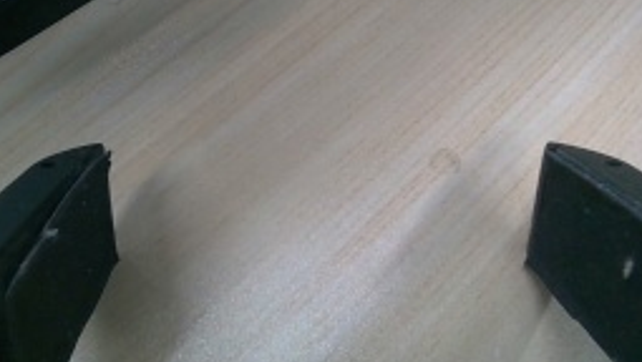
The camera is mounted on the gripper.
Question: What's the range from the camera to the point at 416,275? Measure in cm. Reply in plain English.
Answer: It's 10.4 cm away.

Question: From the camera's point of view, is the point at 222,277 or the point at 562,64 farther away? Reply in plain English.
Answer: My answer is the point at 562,64.

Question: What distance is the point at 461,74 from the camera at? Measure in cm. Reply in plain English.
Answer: It's roughly 12.4 cm from the lens.

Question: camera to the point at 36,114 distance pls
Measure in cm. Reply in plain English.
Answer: 11.0 cm.

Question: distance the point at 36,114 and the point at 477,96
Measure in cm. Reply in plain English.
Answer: Around 9.5 cm.

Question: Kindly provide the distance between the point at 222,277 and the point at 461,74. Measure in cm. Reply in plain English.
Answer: Looks like 6.9 cm.

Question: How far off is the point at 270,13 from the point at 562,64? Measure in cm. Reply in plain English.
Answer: I get 6.8 cm.

